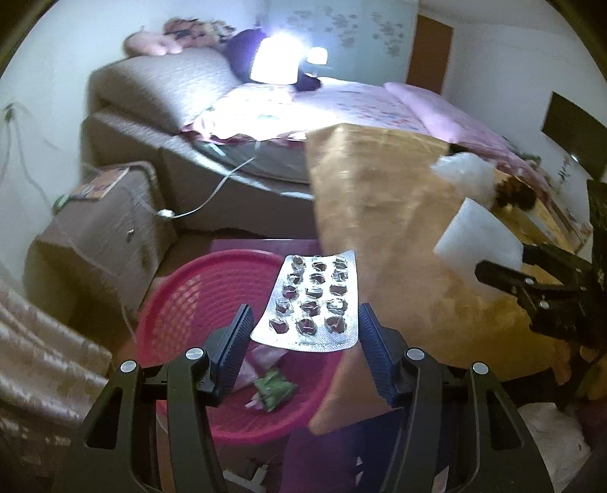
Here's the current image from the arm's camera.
Question: Give me the direct distance from the green wrapper at x=275, y=389 to the lit lamp at x=275, y=63. Measure in inches. Roughly is fine.
Answer: 36

Question: how far away is the bed at x=360, y=99 from the camera in this shot
Measure in inches. Roughly is fine.
Answer: 50

Question: For this image, determine the depth of the emptied silver pill sheet at x=313, y=302. Measure in inches. Roughly is fine.
Answer: 5

Question: Tell me the distance from the camera to the lit lamp at x=275, y=63. Measure in inches. Roughly is fine.
Answer: 24

Question: Distance of the green wrapper at x=275, y=389 from camera < 20 inches? Answer yes or no.
Answer: Yes

Question: Is the pink basket at x=197, y=303 farther from the camera than the white foam block at x=476, y=235? Answer yes or no.
Answer: Yes

Question: Tell me the distance between the emptied silver pill sheet at x=313, y=302 and the pink basket at x=197, y=303. Measure in inches. Roughly is fine.
Answer: 8

